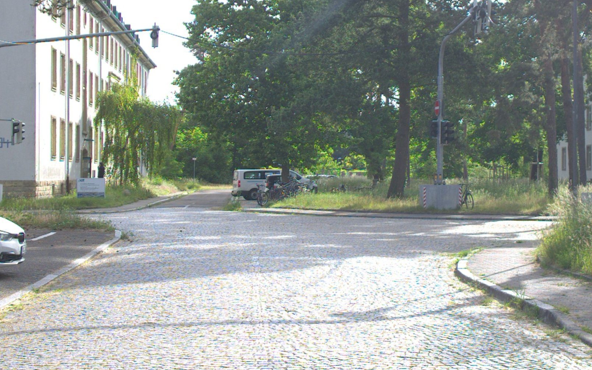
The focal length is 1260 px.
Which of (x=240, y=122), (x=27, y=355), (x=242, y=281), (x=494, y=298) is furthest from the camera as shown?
(x=240, y=122)

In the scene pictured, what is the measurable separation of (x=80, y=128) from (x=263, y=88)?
1061 cm

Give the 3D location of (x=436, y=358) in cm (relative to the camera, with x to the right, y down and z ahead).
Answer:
(120, 147, 1077)

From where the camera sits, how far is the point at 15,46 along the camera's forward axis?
58.2 m

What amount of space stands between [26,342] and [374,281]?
299 inches

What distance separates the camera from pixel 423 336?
1225cm

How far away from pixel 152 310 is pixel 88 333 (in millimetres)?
1841

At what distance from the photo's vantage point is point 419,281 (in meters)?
19.1

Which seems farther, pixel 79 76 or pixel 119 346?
pixel 79 76

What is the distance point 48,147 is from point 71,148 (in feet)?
23.1

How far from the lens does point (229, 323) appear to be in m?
13.1

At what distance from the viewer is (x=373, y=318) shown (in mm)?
13749

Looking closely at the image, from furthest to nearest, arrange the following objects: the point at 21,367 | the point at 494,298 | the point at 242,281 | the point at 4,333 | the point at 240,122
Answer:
the point at 240,122 > the point at 242,281 > the point at 494,298 > the point at 4,333 > the point at 21,367

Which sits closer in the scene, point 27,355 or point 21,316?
point 27,355

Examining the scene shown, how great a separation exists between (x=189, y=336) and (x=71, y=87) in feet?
180

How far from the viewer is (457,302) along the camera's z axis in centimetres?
1583

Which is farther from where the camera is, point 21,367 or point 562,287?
point 562,287

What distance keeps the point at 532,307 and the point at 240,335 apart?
13.5 ft

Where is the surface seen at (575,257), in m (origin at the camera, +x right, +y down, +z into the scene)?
(4.09, 1.05, 18.52)

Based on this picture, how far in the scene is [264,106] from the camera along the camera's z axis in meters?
65.8

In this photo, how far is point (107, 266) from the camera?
2191 cm

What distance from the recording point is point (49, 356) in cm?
1076

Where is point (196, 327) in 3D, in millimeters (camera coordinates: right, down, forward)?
(-1004, 1424, 12674)
